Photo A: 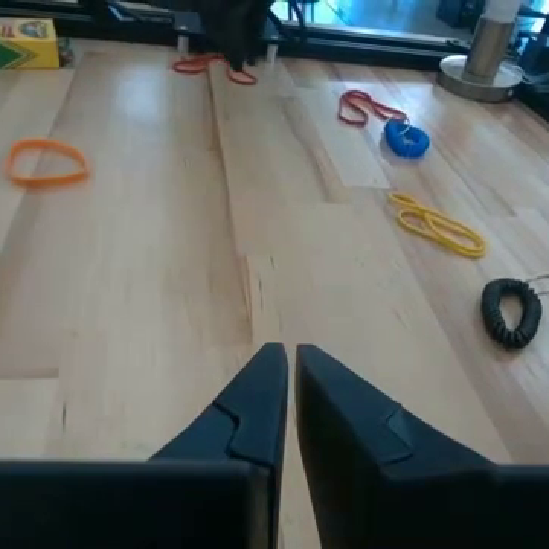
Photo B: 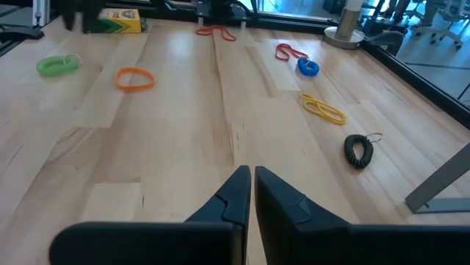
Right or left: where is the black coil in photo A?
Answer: Right.
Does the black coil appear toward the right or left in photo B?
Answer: Right.
